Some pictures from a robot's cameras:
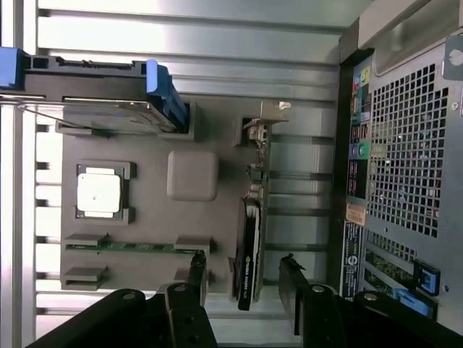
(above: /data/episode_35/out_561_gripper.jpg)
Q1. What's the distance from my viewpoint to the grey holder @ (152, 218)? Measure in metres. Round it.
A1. 0.30 m

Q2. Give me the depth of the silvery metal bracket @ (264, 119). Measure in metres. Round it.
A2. 0.19 m

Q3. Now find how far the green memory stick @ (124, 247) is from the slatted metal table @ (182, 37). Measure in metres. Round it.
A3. 0.23 m

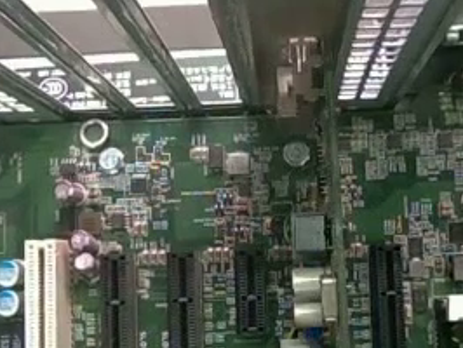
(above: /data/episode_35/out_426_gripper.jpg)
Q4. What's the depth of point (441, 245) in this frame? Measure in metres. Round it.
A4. 0.21 m

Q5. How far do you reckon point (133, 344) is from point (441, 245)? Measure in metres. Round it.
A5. 0.10 m

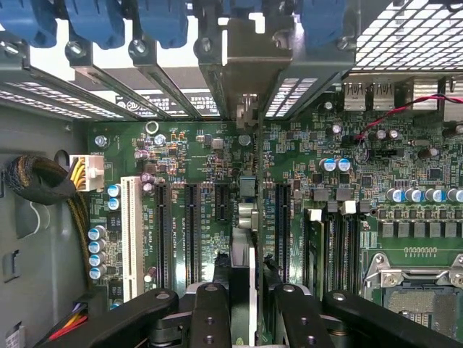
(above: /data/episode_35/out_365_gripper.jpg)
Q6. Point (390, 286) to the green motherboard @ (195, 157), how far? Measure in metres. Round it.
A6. 0.16 m

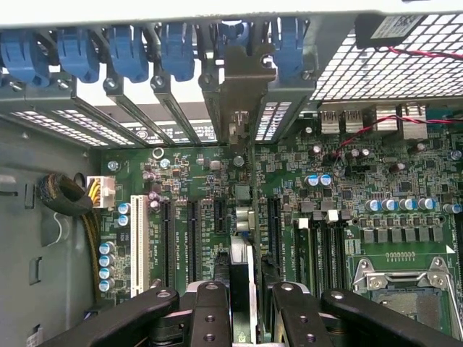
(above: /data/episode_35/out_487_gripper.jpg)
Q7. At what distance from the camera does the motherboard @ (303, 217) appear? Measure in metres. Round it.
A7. 0.22 m

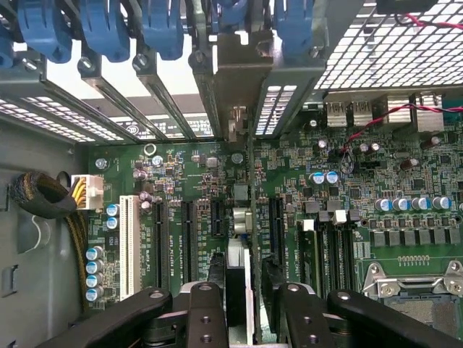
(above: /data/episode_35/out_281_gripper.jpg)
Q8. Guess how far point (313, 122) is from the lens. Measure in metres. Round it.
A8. 0.20 m

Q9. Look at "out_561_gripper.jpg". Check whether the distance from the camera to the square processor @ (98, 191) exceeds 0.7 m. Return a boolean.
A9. false

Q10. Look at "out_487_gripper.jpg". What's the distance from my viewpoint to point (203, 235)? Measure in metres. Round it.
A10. 0.22 m

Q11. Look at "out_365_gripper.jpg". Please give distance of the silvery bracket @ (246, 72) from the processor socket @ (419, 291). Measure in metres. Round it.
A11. 0.19 m

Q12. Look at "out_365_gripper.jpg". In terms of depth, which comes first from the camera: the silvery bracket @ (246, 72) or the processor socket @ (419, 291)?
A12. the silvery bracket

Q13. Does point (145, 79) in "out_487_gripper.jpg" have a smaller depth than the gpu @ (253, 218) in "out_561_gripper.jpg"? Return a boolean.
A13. true

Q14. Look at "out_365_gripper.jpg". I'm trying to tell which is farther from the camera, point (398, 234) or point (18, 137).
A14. point (398, 234)

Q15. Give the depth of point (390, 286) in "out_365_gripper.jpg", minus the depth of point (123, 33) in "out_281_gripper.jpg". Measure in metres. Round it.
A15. 0.10 m

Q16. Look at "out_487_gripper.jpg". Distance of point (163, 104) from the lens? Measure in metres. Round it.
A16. 0.13 m

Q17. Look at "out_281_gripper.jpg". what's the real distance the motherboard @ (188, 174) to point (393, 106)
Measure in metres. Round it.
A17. 0.14 m

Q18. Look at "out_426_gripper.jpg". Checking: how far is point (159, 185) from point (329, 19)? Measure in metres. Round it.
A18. 0.10 m

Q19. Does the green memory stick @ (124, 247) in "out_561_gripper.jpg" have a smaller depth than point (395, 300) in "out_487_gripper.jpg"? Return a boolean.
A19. false

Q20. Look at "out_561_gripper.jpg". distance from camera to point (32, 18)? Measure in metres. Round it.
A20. 0.30 m

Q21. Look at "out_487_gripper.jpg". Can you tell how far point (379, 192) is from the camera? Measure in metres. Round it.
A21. 0.22 m

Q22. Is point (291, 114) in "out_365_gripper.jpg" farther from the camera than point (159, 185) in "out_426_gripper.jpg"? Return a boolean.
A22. false

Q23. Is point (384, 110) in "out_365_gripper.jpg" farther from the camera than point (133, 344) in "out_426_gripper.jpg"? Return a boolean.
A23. false

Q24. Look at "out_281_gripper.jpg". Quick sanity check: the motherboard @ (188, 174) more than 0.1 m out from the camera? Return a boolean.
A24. true

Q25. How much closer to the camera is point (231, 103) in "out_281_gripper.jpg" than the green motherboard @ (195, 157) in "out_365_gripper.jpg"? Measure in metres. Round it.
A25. 0.07 m

